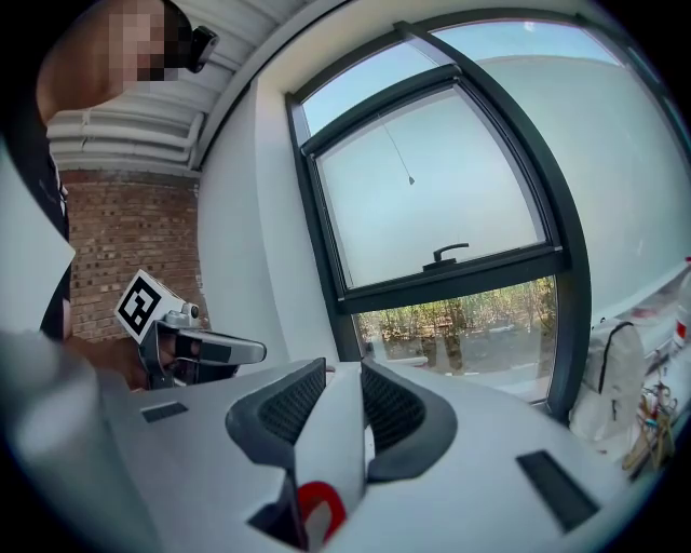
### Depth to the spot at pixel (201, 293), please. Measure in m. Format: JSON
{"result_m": 1.10}

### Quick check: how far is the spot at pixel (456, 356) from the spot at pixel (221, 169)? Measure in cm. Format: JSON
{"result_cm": 163}

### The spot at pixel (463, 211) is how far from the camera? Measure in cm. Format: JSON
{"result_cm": 49}

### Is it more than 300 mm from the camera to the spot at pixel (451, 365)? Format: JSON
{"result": true}

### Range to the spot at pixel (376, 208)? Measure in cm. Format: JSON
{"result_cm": 67}

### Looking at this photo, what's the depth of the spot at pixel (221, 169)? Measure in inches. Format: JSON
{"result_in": 30}

